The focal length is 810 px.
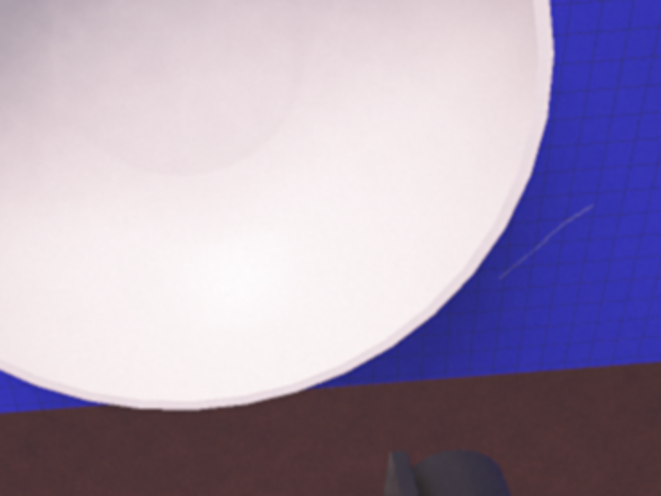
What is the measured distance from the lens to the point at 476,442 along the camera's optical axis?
1.394 metres

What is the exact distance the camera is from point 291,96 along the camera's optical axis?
0.716ft

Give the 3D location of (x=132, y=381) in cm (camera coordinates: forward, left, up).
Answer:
(21.3, 5.4, -3.6)

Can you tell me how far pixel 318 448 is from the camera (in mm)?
1356

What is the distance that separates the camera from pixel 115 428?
4.190 ft

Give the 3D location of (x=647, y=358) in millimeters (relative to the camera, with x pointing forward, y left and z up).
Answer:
(292, -108, -38)

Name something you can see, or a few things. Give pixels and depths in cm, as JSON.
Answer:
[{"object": "bowl", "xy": [166, 65], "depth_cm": 20.9}]

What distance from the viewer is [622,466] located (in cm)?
146.8

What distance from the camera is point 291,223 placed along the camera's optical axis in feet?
0.754

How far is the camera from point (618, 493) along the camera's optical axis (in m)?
1.505

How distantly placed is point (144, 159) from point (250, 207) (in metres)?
0.033

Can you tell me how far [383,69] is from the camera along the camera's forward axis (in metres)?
0.211
